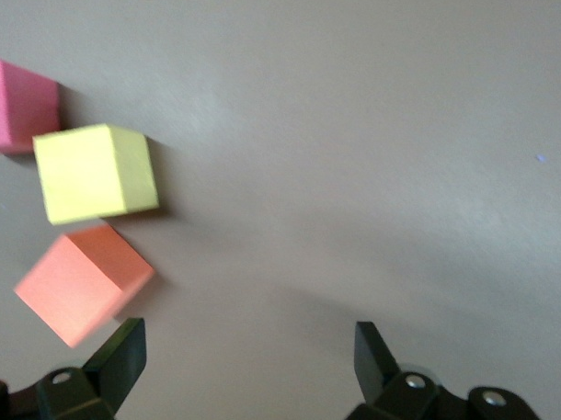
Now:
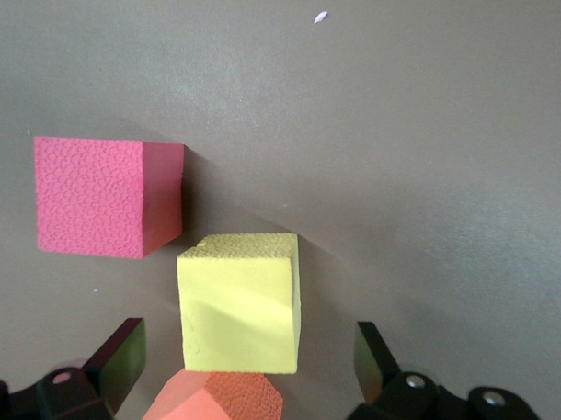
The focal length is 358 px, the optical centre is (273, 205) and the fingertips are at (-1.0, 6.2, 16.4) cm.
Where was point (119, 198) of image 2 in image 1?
out of view
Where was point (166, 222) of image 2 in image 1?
[38, 130]
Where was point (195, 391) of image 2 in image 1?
[60, 240]
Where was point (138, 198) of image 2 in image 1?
[1, 99]
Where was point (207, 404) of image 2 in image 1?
[68, 247]
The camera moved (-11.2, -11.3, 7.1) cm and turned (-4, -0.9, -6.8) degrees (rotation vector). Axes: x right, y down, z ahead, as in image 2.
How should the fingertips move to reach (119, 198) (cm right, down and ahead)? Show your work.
In image 1: out of view, so can't triangulate
Estimated depth ≈ 18.2 cm
Right of the camera = (x - centre x) · depth / focal length = (119 - 273) · 18.2 / 358 = -7.8 cm
Down from the camera = (y - centre y) · depth / focal length = (198 - 205) · 18.2 / 358 = -0.4 cm
From the fingertips = (right, down, depth) - fingertips = (-7.8, -0.4, 18.2) - (-1.0, 6.2, 16.4) = (-6.8, -6.6, 1.8) cm
Is that point where the fingertips would close? no
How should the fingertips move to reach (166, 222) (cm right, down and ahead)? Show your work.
In image 1: (38, 130)
Lens distortion: small
With the camera's turn undone = (38, 130) rotated by (4, 0.9, 6.8) degrees = (53, 77)
Disparity in y = 77 - 222 = -145 px
Pixels from centre = 77 - 205 = -128 px
Depth = (focal length · move down - pixels from centre · move ahead) / disparity = (358 · (-11.3) - (-128) · 7.1) / (-145) = (-4045.4 - (-908.8)) / (-145) = -3136.6 / (-145) = 21.6 cm
Right of the camera = (x - centre x) · depth / focal length = (166 - 273) · 21.6 / 358 = -6.5 cm
Down from the camera = (y - centre y) · depth / focal length = (222 - 205) · 21.6 / 358 = 1.0 cm
From the fingertips = (right, down, depth) - fingertips = (-6.5, 1.0, 21.6) - (-1.0, 6.2, 16.4) = (-5.5, -5.2, 5.2) cm
Is that point where the fingertips would close? no
